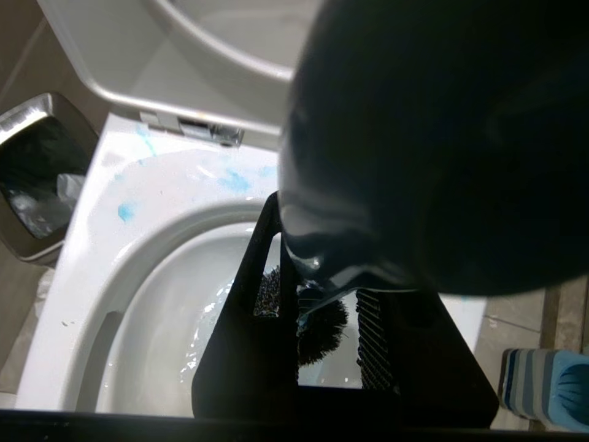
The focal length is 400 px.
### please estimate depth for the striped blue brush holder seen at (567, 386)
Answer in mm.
551 mm

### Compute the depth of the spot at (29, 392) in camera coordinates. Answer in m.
0.34 m

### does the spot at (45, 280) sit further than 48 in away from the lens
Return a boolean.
False

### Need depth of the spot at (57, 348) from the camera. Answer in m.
0.35 m

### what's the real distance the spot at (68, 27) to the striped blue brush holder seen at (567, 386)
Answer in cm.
72 cm

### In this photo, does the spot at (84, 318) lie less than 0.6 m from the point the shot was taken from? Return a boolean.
True

